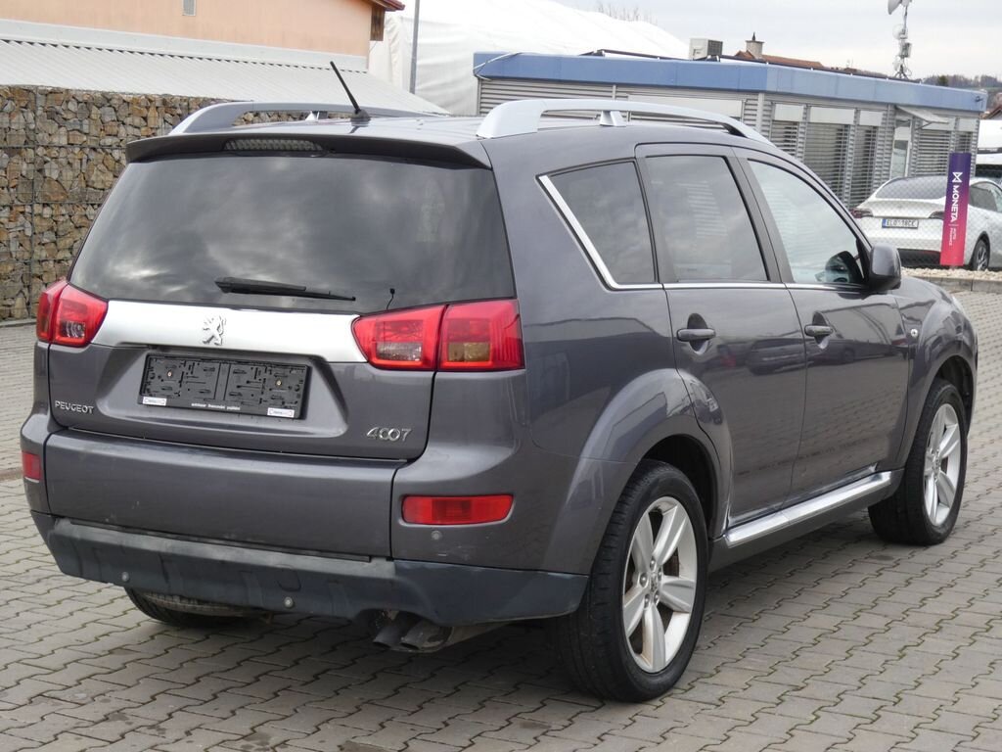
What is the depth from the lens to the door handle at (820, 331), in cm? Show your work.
Opposite edges: (804, 331), (832, 332)
Physical size across the line of sight ≈ 9.3 cm
Size in the image = sqrt((832 - 804)^2 + (332 - 331)^2) = 28 px
Focal length ≈ 1820 px
Depth = focal length * physical size / size in the image = 1820 * 9.3 / 28 = 604.5 cm
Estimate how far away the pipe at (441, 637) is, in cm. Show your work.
Opposite edges: (382, 615), (496, 627)
Physical size across the line of sight ≈ 29.6 cm
Size in the image = sqrt((496 - 382)^2 + (627 - 615)^2) = 115 px
Depth = focal length * physical size / size in the image = 1820 * 29.6 / 115 = 468.5 cm
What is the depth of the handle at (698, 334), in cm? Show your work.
Opposite edges: (676, 335), (715, 335)
Physical size across the line of sight ≈ 11.1 cm
Size in the image = 715 - 676 = 39 px
Depth = focal length * physical size / size in the image = 1820 * 11.1 / 39 = 518.0 cm
